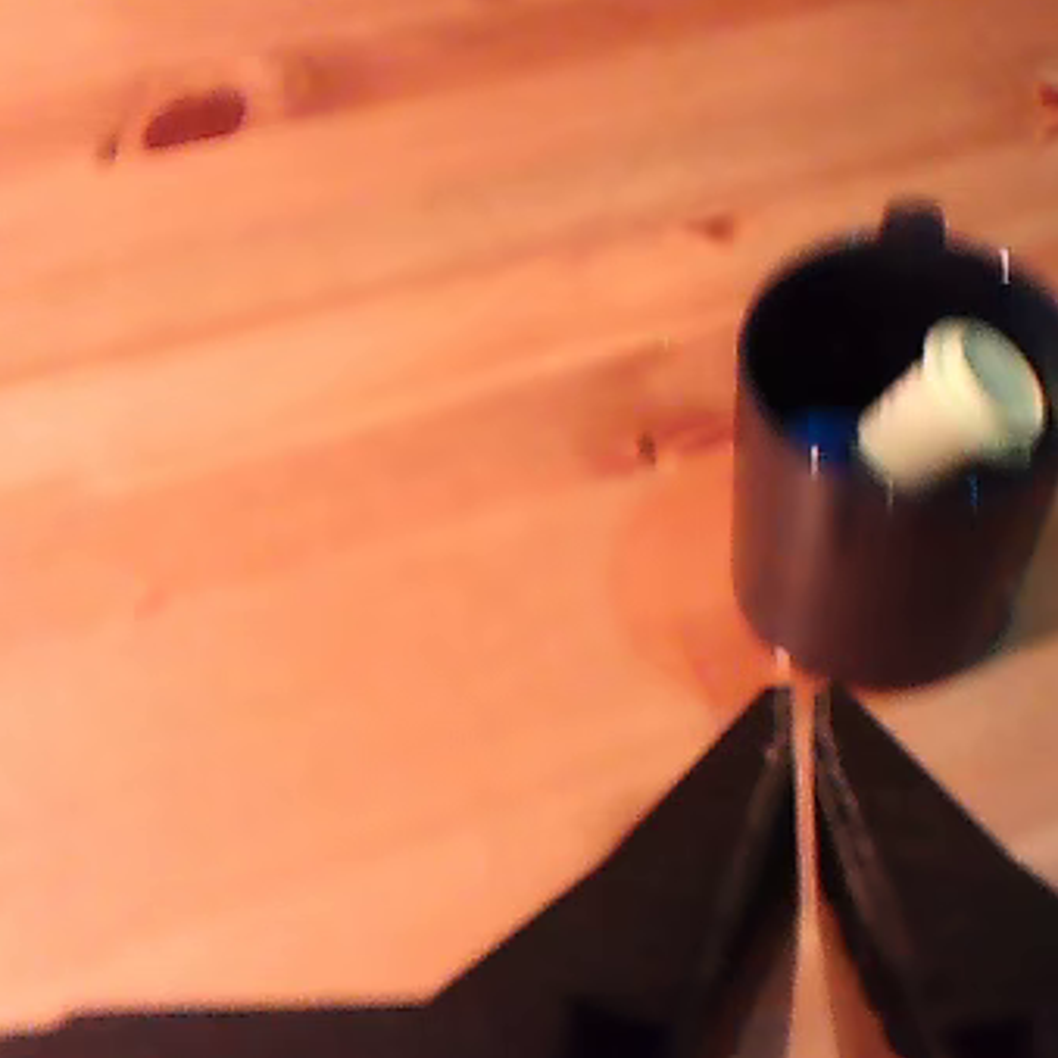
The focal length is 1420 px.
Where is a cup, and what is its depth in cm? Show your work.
Position in the image: (875, 578)
Edge pixels: (802, 665), (963, 242)
Apparent size = sqrt((963 - 802)^2 + (665 - 242)^2) = 453 px
True size ≈ 11.5 cm
Depth = focal length * true size / apparent size = 1420 * 11.5 / 453 = 36.0 cm
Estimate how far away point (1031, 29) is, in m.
0.548
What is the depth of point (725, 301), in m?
0.460
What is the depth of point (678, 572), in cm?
39.7
